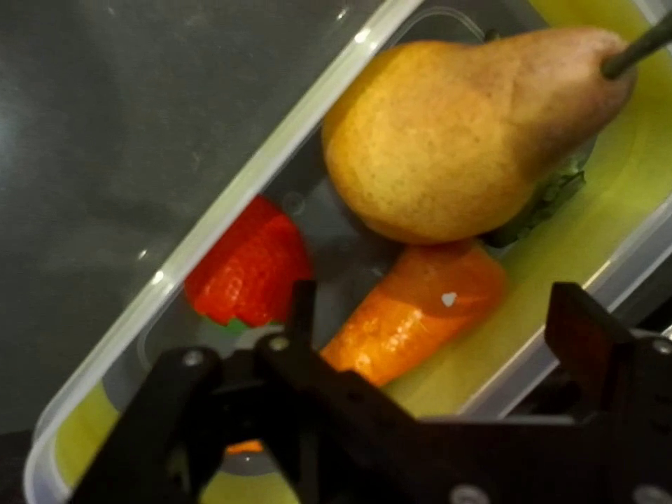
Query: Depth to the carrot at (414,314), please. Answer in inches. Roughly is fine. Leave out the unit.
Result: 7
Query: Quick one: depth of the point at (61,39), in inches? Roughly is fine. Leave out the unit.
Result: 7
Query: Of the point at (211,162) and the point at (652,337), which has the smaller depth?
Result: point at (652,337)
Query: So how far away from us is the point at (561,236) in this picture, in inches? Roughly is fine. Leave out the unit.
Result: 7
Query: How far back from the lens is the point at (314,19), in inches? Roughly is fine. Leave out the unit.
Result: 7
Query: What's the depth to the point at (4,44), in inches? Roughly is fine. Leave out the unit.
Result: 7
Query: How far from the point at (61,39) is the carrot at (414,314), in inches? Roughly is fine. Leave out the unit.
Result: 6
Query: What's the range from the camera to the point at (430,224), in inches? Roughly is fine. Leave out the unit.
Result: 6
